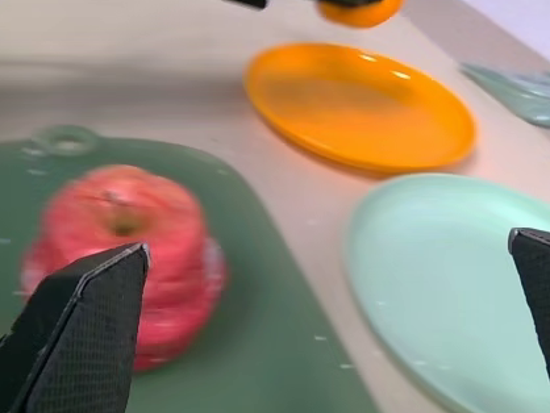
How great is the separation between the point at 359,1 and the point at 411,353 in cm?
23.1

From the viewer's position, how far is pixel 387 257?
12.02 inches

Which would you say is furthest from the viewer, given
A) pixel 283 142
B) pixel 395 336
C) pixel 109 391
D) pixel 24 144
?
pixel 283 142

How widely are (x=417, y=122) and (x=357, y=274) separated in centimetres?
21.3

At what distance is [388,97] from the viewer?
1.575ft

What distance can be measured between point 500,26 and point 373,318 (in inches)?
23.63

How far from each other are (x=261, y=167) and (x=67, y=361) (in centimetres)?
29.4

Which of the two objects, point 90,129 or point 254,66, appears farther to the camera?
point 254,66

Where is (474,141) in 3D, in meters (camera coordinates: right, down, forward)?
(0.161, -0.053, 0.421)

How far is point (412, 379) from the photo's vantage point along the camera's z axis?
0.246m

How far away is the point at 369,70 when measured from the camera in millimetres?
498

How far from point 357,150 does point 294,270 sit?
0.468 ft

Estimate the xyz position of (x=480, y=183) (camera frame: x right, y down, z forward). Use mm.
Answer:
(147, -16, 370)

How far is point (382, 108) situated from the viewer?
1.507 ft

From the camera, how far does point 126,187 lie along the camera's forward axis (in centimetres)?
20.5

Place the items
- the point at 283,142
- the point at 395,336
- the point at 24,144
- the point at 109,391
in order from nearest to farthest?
the point at 109,391, the point at 395,336, the point at 24,144, the point at 283,142

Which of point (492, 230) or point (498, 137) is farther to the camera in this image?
point (498, 137)

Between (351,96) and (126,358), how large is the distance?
1.351ft

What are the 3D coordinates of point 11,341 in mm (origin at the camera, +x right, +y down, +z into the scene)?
(-33, 17, 64)

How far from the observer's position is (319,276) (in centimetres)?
28.5

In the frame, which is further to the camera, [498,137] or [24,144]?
[498,137]

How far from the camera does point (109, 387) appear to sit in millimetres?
78

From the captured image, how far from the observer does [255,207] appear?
319 millimetres
